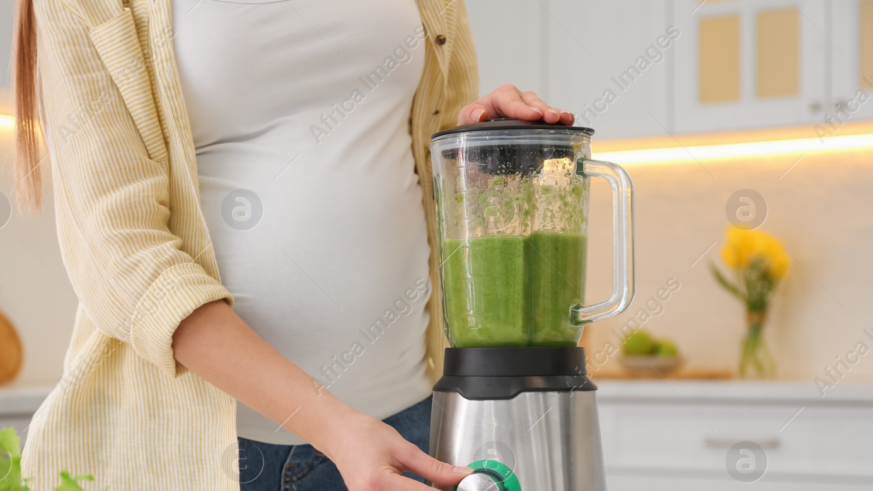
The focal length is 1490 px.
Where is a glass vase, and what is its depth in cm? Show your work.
Position in the image: (756, 349)
Edge pixels: (754, 311), (757, 378)
Size in the image = sqrt((757 - 754)^2 + (378 - 311)^2) = 67 px
Real size ≈ 13.5 cm
Distance from the camera = focal length * real size / size in the image = 1490 * 13.5 / 67 = 300.2 cm
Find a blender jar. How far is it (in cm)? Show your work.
Position in the image: (522, 232)
Edge pixels: (512, 119), (532, 345)
Size in the image = sqrt((532 - 512)^2 + (345 - 119)^2) = 227 px
Real size ≈ 18.3 cm
Distance from the camera = focal length * real size / size in the image = 1490 * 18.3 / 227 = 120.1 cm
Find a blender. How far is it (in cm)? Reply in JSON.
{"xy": [522, 361], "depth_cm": 114.6}
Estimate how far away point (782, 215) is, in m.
2.979
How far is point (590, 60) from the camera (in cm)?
295.4
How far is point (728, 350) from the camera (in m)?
3.020
